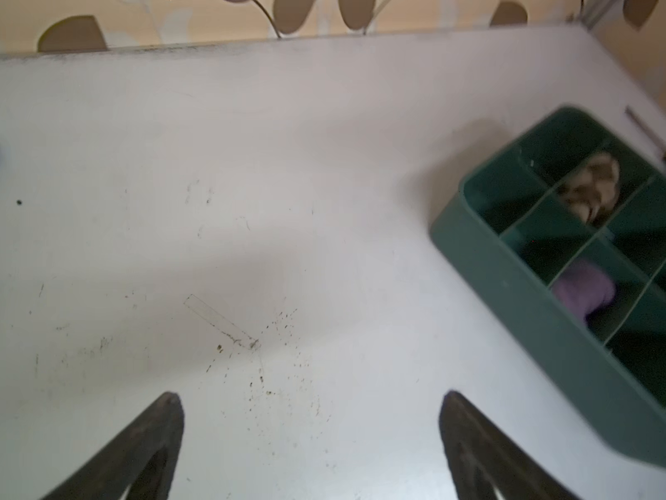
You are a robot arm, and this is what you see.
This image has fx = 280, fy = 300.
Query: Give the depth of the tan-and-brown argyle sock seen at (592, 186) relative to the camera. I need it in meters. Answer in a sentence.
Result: I'd say 0.339 m.
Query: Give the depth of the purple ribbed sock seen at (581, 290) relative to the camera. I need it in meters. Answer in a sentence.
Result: I'd say 0.294 m.
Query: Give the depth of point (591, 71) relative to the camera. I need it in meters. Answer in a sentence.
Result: I'd say 0.557 m.
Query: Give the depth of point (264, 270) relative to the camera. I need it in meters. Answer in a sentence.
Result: I'd say 0.304 m.
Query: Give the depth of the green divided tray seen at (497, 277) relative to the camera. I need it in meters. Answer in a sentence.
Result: I'd say 0.294 m.
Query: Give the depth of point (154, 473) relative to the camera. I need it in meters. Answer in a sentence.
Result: I'd say 0.077 m.
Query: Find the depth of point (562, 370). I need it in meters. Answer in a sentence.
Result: It's 0.292 m away.
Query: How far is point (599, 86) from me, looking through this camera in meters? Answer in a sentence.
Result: It's about 0.540 m away.
